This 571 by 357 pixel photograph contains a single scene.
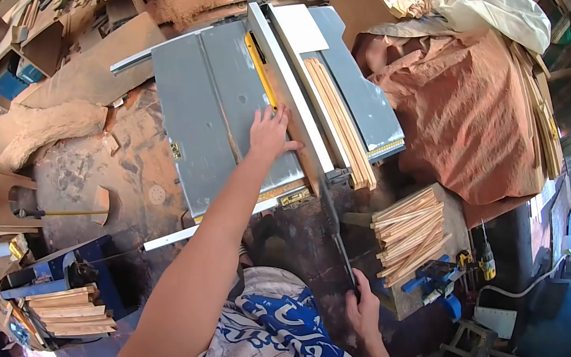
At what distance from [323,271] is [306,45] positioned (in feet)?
4.42

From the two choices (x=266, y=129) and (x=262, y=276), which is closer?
(x=266, y=129)

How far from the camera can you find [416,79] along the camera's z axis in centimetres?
95.6

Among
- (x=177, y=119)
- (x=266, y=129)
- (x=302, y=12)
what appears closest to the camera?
(x=266, y=129)

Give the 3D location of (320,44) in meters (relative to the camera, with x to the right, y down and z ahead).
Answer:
(0.114, -0.427, 0.686)

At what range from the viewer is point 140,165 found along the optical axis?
143.8cm

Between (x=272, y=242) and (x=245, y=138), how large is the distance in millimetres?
480

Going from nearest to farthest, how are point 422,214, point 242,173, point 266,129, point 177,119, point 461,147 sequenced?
1. point 242,173
2. point 266,129
3. point 177,119
4. point 461,147
5. point 422,214

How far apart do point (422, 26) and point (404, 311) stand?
1405mm

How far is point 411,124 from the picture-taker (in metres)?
1.17

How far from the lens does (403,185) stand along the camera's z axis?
1.78 metres

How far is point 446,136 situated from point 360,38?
2.230 ft

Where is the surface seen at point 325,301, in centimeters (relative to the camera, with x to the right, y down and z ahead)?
(27.4, 84.6, 150.6)

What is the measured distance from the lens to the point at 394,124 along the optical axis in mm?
708

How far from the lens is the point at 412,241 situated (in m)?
1.03

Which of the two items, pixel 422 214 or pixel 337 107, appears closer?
pixel 337 107

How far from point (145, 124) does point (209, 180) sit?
126.3cm

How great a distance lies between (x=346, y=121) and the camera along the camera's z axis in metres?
0.64

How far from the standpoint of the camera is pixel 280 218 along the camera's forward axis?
1.52 metres

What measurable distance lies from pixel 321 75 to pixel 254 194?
16.71 inches

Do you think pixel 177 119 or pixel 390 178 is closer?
pixel 177 119

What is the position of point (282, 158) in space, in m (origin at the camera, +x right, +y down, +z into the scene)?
(-0.007, -0.051, 0.633)

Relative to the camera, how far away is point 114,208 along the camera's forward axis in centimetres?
137.7
